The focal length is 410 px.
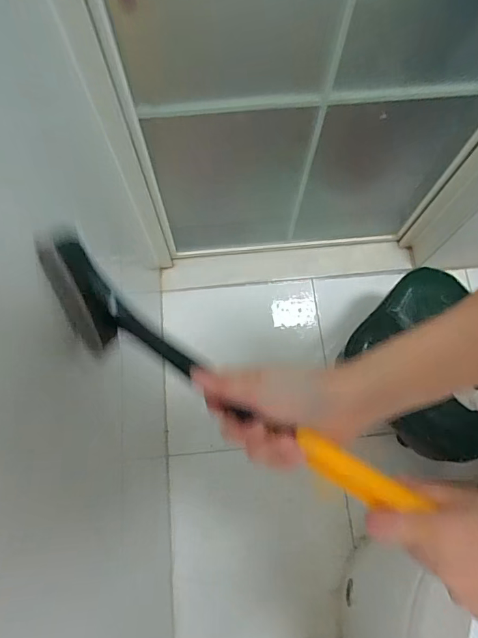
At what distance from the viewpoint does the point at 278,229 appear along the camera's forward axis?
120.1cm

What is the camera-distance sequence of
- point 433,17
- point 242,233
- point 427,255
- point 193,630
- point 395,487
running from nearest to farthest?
point 395,487 → point 433,17 → point 193,630 → point 427,255 → point 242,233

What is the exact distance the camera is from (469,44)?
64.7 centimetres

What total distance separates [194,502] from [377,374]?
2.459ft

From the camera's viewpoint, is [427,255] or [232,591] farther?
[427,255]

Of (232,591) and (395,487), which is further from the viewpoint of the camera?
(232,591)

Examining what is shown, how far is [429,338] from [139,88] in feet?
2.031

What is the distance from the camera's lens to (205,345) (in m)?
1.055

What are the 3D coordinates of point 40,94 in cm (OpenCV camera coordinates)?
(-26.0, -29.4, 54.3)

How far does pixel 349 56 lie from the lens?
0.631 meters

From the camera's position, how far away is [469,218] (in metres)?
0.813

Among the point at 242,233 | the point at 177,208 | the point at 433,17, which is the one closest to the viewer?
the point at 433,17

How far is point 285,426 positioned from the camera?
0.287 m

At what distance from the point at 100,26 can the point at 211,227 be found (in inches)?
26.71

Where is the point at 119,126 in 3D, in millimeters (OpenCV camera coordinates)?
(-187, -302, 648)

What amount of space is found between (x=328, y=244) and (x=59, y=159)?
662 mm

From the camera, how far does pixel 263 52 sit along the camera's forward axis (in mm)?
673

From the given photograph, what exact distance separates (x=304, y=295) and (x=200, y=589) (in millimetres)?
684

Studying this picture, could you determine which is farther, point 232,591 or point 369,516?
point 232,591

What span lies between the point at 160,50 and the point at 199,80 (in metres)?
0.081

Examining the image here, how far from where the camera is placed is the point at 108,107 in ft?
2.000

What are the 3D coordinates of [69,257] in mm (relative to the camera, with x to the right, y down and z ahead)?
(-146, -52, 355)

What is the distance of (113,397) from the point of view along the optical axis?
88.7cm
